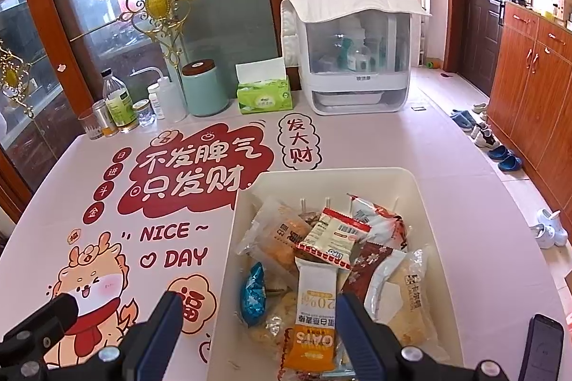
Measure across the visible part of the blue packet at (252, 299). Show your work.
Real size: about 7.2 cm
Edges: (252, 265), (252, 326)
Size in pixels = 326 - 265 = 61 px
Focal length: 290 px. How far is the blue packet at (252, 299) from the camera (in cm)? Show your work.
Distance = focal length * real size / size in pixels = 290 * 7.2 / 61 = 34.2 cm
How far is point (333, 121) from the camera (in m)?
0.619
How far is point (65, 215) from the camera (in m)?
0.562
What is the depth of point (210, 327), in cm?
35.5
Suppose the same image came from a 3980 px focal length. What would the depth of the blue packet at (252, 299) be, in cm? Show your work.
Distance = focal length * real size / size in pixels = 3980 * 7.2 / 61 = 469.8 cm
